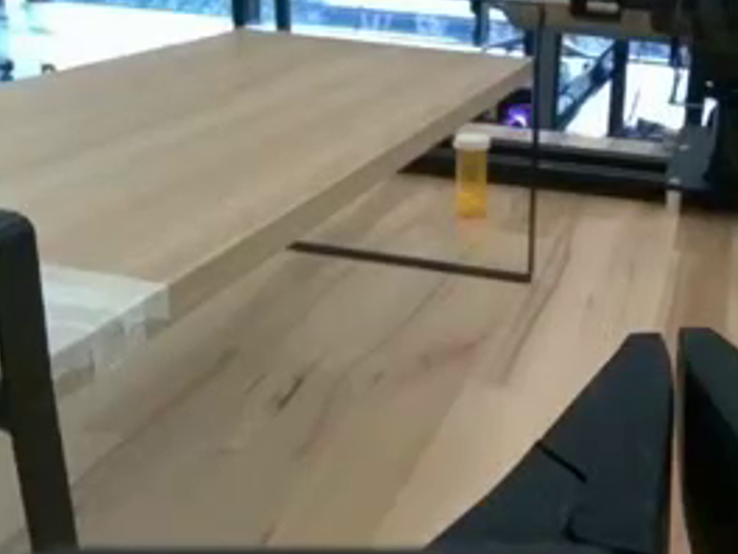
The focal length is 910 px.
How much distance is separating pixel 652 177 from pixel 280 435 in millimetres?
425

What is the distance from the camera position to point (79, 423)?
1.509 ft

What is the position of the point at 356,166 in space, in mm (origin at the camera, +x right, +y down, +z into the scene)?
(-3, -40, 333)

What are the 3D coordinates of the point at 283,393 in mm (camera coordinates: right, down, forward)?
(-39, 57, 476)

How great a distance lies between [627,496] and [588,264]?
1.849ft

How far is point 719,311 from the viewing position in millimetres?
536

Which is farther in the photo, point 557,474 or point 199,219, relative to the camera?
point 199,219

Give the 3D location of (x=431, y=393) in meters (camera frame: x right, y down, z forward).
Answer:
(0.034, 0.058, 0.468)

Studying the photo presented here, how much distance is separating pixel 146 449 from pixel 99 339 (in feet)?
0.758

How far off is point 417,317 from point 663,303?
0.155 metres

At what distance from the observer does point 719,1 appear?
1.626 ft

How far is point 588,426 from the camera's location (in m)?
0.077

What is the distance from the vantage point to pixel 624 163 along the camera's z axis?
2.518ft

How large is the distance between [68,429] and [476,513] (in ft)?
1.378

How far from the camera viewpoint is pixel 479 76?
1.572 ft

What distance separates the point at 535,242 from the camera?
2.122 ft

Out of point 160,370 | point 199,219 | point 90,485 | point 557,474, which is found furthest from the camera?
point 160,370

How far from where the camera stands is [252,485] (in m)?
0.410

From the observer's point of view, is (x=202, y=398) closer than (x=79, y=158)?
No

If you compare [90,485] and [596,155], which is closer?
[90,485]

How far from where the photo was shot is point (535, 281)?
590 millimetres

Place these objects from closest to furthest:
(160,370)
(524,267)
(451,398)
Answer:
1. (451,398)
2. (160,370)
3. (524,267)

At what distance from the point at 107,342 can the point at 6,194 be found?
10.4cm
